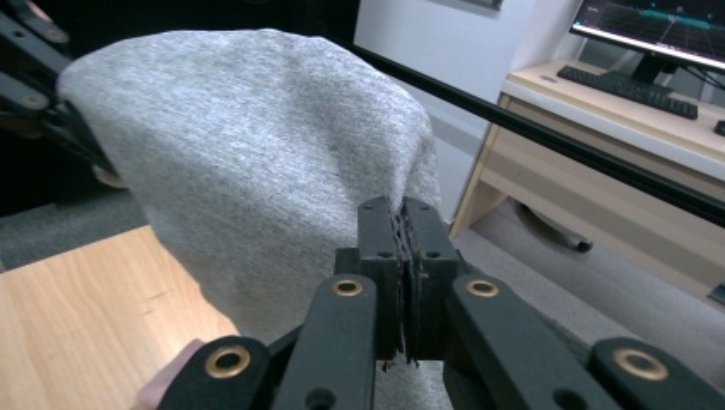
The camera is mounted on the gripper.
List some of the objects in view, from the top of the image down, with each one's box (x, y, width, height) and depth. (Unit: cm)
wooden desk: [451, 62, 274, 247]; 108.3 cm
black keyboard: [557, 65, 141, 55]; 124.5 cm
wooden desk: [0, 227, 236, 183]; 44.9 cm

